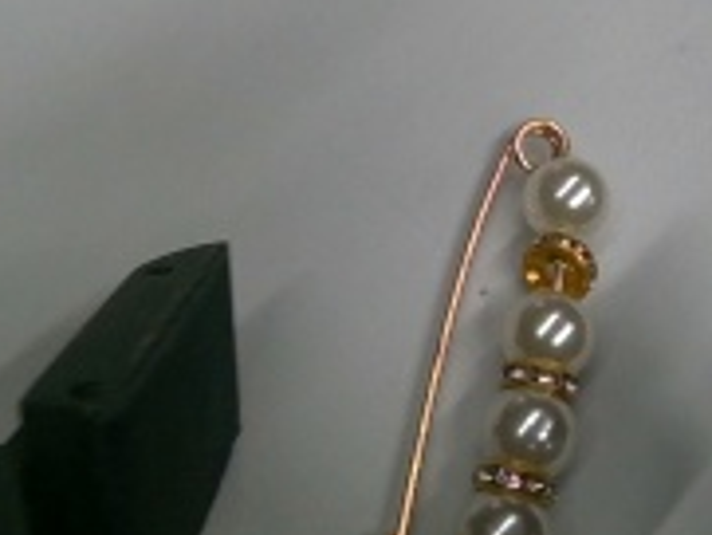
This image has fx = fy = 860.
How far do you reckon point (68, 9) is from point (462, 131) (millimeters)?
63
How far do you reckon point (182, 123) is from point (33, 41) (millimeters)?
26
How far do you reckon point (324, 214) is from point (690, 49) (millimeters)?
65
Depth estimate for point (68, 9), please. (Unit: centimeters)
13.3
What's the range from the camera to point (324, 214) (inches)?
4.9
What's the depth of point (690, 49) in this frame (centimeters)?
13.4
